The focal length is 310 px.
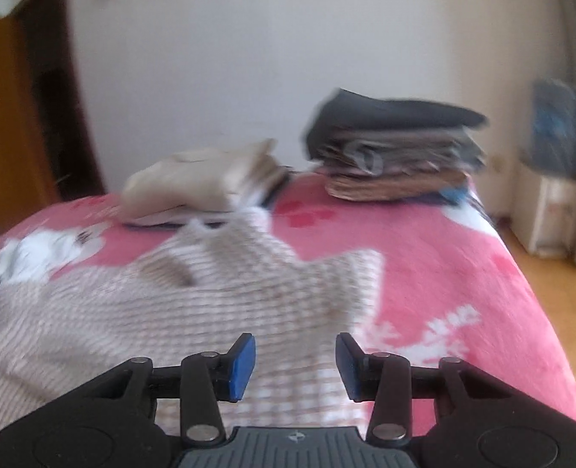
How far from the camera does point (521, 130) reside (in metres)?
1.079

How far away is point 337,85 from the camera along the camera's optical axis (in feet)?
4.067

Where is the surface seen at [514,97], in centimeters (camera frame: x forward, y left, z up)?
(102.5, -96.2, 62.0)

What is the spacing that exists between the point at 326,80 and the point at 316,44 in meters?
0.166

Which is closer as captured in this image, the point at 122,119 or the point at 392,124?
the point at 392,124

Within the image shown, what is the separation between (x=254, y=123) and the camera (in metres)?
1.400

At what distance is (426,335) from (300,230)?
25.2 centimetres

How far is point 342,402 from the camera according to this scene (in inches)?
6.66

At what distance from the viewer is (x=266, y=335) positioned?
9.27 inches

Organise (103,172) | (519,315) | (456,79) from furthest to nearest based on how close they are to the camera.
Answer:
(103,172) > (456,79) > (519,315)

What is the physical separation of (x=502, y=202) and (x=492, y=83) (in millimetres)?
561

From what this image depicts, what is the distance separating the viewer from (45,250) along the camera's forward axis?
455mm

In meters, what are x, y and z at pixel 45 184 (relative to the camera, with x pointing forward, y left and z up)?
(1.946, 1.894, 0.437)

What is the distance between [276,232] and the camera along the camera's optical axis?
0.458 meters

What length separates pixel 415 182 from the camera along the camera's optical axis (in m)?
0.442

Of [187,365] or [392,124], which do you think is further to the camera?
[392,124]

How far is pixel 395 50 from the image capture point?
110.3 centimetres

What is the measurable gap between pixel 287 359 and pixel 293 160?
130.7 centimetres

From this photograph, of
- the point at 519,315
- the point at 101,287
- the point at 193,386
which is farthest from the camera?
the point at 101,287

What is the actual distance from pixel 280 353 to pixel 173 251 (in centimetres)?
20.8

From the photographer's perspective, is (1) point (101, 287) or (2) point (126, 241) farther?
(2) point (126, 241)

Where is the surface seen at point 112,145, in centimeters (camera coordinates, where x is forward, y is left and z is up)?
(161.6, 102.6, 53.7)

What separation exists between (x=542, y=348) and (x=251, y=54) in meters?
1.424
